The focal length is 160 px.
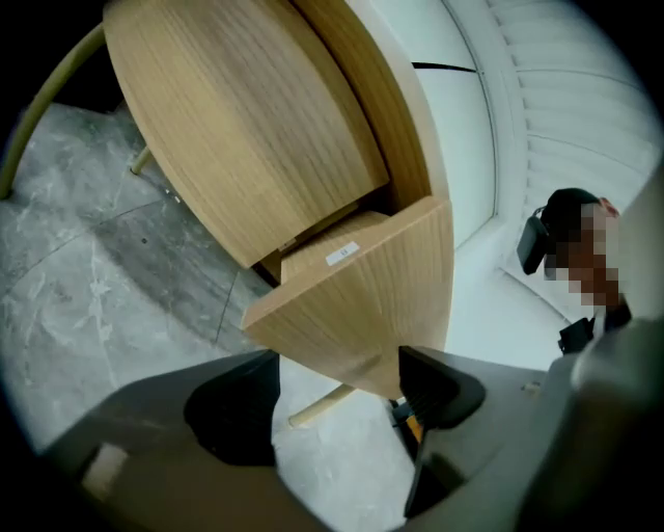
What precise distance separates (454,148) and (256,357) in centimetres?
158.1

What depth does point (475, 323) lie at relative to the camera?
65.28 inches

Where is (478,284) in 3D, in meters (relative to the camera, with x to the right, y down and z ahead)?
(1.751, 0.183, 1.494)

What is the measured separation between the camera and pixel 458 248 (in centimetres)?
130.8

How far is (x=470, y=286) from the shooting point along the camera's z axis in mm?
1439

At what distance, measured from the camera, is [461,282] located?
1.33m

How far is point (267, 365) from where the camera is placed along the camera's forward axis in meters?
0.09

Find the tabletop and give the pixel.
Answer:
[240,124]

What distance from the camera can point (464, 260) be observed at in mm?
1357

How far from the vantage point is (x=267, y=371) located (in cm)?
8.7

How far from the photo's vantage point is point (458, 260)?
4.545 feet

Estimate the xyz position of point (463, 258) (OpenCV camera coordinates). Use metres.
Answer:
(1.360, -0.115, 1.377)
